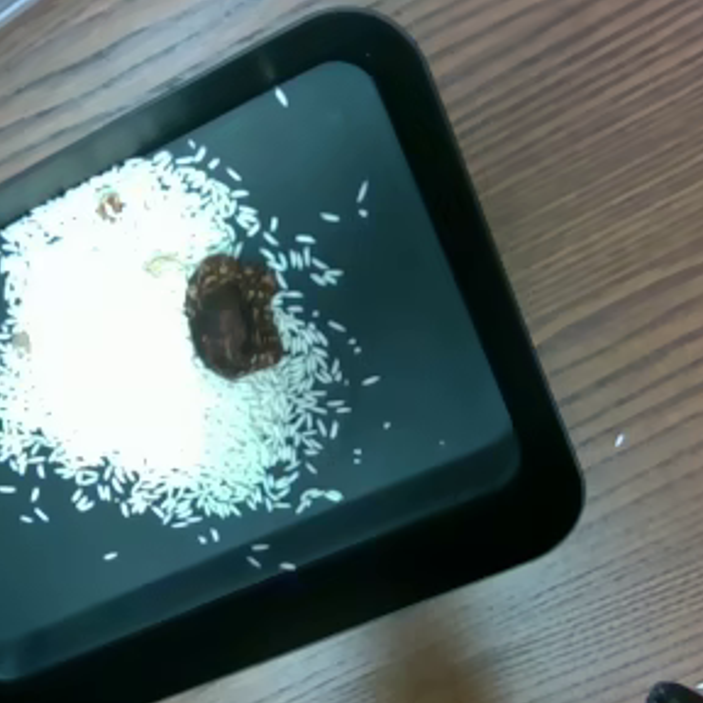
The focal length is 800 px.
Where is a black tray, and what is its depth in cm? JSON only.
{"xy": [18, 640], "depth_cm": 34.3}
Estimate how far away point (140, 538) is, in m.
0.321
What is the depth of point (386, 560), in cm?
31.2
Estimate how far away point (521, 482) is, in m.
0.302
